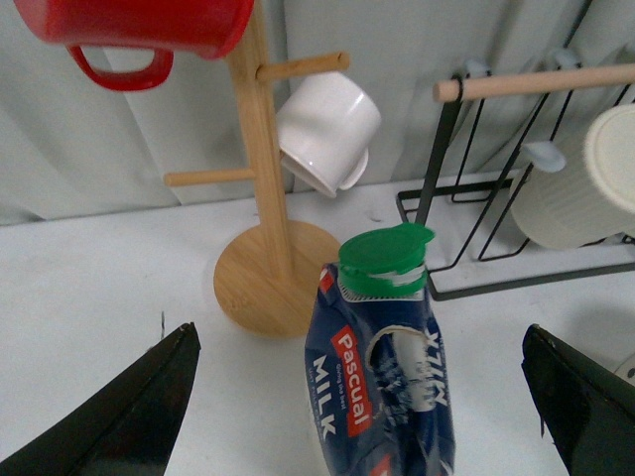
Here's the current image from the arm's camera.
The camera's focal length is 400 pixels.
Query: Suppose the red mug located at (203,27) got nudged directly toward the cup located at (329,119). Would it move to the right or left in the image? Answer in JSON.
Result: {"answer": "right"}
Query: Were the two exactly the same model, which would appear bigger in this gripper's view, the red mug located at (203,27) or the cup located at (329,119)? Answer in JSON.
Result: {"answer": "the red mug"}
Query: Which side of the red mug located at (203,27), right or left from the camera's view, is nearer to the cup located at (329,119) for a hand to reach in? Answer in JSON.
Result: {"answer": "right"}
